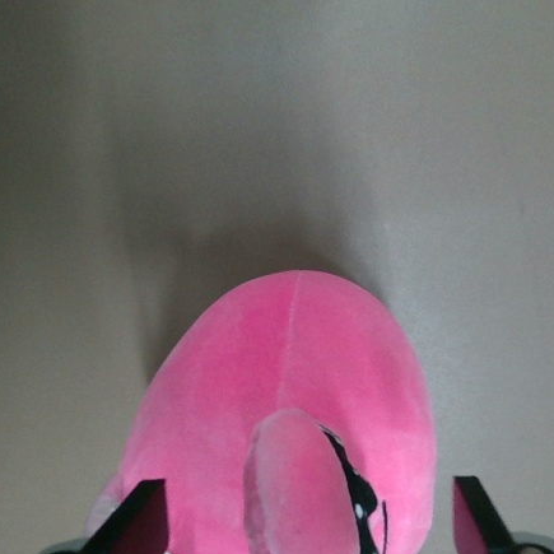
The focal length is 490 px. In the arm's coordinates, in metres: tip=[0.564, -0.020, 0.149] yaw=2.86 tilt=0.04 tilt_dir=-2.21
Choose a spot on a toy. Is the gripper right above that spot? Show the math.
Toy: at (277, 396)
Spot straight below the gripper: (310, 487)
Gap right in the image ≈ -0.014 m
Gap up in the image ≈ 0.025 m
Image right, in the arm's axes = (cos(yaw), sin(yaw)) = (cos(2.86), sin(2.86)) = (-0.961, 0.278)
Image up, in the arm's axes = (-sin(yaw), cos(yaw)) = (-0.278, -0.961)
Move = gap right × image right + gap up × image up = -0.014 × (-0.961, 0.278) + 0.025 × (-0.278, -0.961) = (0.007, -0.028) m
Goal = tip + move = (0.564, -0.020) + (0.007, -0.028) = (0.571, -0.048) m
Distance to move = √(0.007² + (-0.028)²) = 0.029 m
Lined up (within 0.02 m)? 0.029 ≥ 0.02, so no
